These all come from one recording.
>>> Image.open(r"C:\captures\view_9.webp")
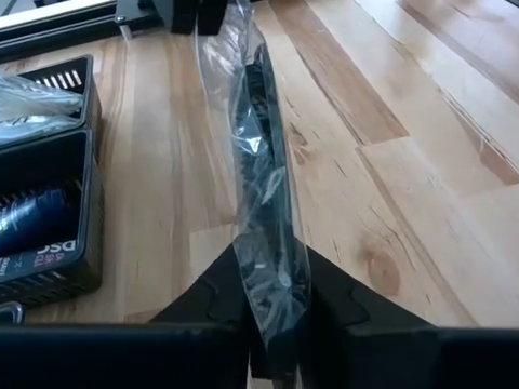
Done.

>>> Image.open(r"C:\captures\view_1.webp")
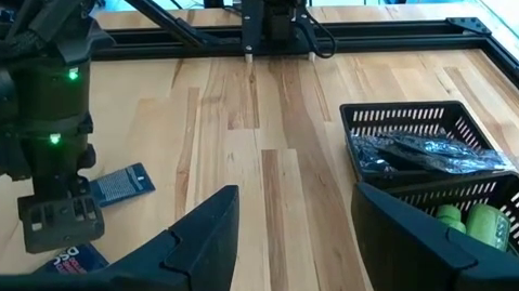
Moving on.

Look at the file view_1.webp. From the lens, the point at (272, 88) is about 21.2 inches away.
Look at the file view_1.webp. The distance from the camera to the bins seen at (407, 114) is 17.1 inches.
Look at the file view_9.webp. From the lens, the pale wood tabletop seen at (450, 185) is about 9.4 inches away.
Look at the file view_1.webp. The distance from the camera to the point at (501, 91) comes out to 20.7 inches.
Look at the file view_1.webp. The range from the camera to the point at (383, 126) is 17.4 inches.
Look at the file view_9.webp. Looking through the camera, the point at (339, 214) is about 9.2 inches away.
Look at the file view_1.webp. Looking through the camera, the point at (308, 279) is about 13.1 inches away.
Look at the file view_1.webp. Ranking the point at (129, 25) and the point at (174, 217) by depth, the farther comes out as the point at (129, 25).
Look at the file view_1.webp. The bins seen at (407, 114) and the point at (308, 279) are 9.5 inches apart.
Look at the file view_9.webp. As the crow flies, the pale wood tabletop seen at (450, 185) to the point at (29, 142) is 11.4 inches.
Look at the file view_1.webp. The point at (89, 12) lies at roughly 9.7 inches from the camera.
